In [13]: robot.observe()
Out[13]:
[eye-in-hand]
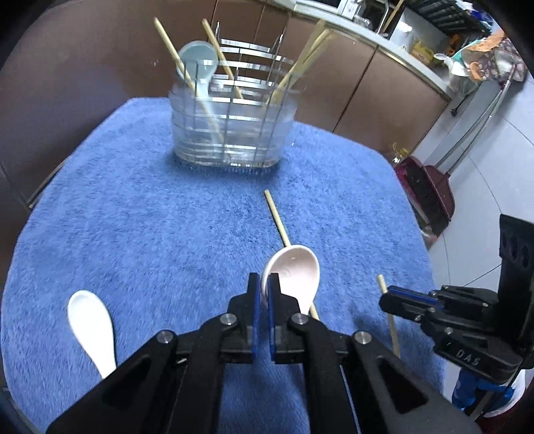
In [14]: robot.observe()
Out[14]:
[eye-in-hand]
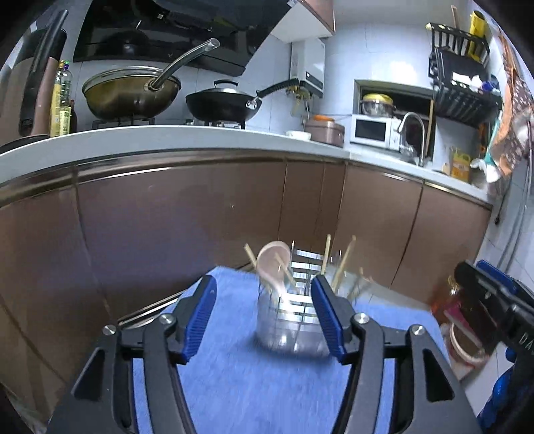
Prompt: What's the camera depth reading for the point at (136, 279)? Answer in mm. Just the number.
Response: 353

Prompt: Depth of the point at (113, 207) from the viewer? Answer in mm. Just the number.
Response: 283

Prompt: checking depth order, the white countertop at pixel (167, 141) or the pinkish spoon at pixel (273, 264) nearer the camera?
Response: pinkish spoon

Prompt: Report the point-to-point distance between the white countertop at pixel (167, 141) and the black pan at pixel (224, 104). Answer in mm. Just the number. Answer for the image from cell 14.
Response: 431

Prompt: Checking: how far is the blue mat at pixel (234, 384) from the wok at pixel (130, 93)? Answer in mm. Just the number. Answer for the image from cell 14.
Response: 662

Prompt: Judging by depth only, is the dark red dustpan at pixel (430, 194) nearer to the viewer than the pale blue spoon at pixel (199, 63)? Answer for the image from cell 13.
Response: no

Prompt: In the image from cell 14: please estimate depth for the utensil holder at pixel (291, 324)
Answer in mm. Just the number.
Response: 272

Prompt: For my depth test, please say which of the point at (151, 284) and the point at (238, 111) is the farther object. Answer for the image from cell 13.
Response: point at (238, 111)

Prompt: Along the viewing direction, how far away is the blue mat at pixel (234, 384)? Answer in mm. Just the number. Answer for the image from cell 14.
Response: 231

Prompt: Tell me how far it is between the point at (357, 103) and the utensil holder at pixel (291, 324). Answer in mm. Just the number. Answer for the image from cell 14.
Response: 1799

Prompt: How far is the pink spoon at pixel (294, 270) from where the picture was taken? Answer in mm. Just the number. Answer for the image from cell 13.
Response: 137

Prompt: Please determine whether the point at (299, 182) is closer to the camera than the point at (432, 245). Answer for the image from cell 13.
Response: yes

